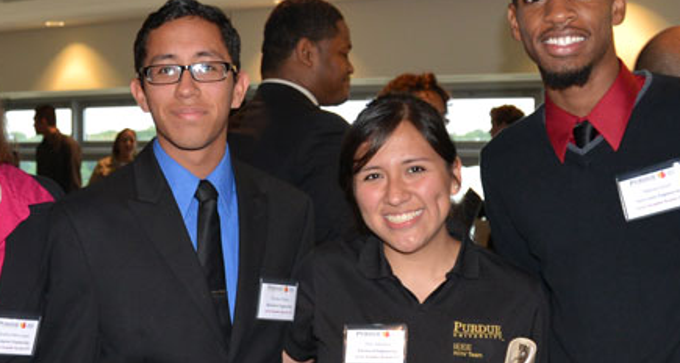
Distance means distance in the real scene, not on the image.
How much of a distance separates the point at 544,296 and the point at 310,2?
211 cm

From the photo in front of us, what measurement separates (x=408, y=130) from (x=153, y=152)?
1.85ft

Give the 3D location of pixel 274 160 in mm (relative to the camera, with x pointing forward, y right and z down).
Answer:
(3154, -219, -71)

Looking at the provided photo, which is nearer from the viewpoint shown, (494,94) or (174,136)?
(174,136)

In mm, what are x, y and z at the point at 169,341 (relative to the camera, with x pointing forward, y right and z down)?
(1902, -341, 321)

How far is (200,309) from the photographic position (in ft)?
6.33

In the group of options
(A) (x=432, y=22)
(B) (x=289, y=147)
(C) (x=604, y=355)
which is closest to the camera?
(C) (x=604, y=355)

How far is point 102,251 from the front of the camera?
192 cm

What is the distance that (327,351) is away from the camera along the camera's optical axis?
6.40 feet

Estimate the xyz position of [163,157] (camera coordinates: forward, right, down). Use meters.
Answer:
(2.09, -0.39, -0.05)

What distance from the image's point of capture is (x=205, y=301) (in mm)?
1936

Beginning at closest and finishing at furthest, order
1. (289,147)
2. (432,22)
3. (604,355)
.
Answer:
(604,355) → (289,147) → (432,22)

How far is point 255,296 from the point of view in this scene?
2008 millimetres

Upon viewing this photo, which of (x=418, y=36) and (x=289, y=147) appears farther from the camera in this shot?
(x=418, y=36)

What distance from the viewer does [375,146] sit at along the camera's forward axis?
80.1 inches

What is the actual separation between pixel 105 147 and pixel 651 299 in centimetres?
1265

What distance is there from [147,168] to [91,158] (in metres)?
12.4

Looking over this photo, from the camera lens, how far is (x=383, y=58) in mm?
9922

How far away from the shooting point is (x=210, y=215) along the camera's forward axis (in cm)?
205

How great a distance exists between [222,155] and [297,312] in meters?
0.40

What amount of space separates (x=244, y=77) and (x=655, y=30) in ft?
23.0

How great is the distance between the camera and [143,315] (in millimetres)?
1906
